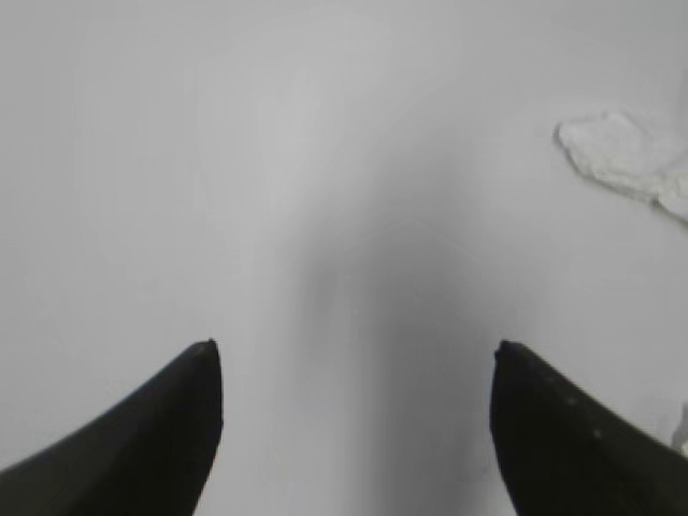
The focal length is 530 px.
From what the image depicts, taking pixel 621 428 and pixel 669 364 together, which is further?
pixel 669 364

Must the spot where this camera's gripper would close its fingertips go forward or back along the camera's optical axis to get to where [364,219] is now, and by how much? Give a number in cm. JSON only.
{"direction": "forward", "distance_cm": 17.2}

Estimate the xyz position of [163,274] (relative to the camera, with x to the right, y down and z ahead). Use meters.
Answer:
(-0.104, 0.018, 0.300)

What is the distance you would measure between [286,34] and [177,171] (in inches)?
3.72

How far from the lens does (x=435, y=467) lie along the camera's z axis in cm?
30.7

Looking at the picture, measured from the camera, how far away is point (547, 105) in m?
0.281

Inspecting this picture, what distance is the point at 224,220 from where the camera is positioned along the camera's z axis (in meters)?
0.295

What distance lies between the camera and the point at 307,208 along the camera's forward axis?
0.959 ft

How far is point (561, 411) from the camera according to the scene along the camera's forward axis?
0.287 feet

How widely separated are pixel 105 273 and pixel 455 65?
0.225 metres

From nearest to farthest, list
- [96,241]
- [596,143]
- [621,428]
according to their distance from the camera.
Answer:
[621,428], [596,143], [96,241]

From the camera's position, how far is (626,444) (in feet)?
0.256

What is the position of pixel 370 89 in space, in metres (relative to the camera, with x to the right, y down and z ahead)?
(0.012, -0.082, 0.283)

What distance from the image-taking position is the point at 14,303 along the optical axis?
1.003 ft

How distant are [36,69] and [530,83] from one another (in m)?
0.266

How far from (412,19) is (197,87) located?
120mm

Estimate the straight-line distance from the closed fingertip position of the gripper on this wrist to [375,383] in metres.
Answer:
0.190

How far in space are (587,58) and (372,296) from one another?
0.169 m

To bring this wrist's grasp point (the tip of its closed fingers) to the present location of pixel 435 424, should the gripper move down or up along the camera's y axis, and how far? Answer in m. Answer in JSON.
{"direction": "down", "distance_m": 0.071}

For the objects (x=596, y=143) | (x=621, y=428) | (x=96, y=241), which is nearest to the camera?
(x=621, y=428)

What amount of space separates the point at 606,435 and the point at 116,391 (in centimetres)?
29.5

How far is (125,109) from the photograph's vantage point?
0.289 m

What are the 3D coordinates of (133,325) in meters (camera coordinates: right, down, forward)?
(-0.123, 0.047, 0.305)

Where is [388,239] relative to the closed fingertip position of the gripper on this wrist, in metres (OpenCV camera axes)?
(0.021, -0.035, 0.173)

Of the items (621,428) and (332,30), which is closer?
(621,428)

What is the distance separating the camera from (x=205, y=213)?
29.5 centimetres
